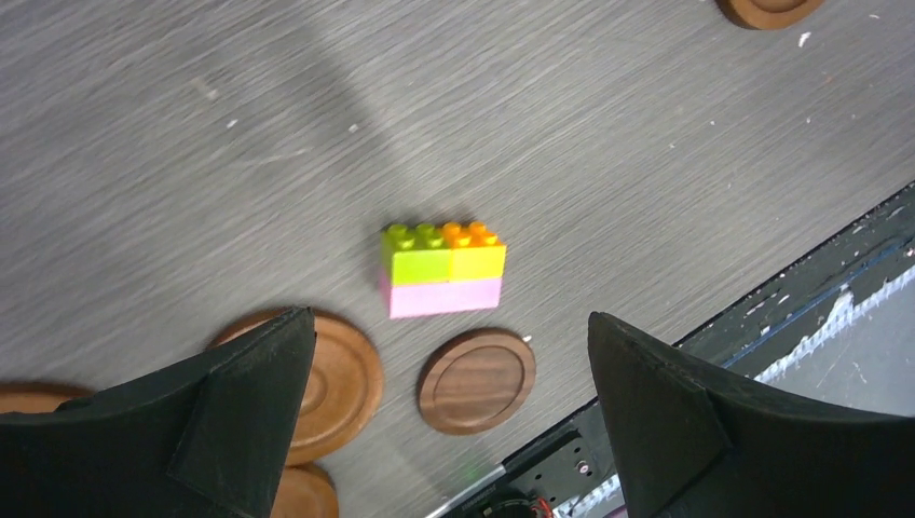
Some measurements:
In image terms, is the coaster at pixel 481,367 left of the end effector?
no
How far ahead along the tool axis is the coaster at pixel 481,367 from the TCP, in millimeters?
70 millimeters
